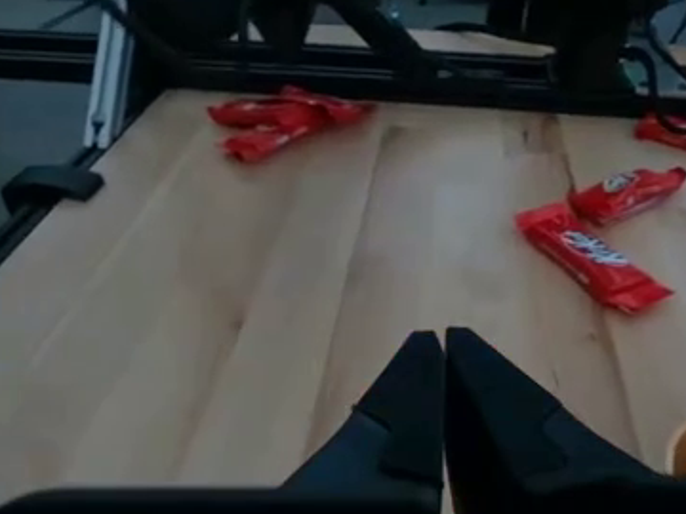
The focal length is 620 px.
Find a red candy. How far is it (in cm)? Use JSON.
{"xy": [616, 282], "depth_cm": 32.4}
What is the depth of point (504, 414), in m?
0.073
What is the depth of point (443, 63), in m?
0.519
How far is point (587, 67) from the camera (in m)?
0.481
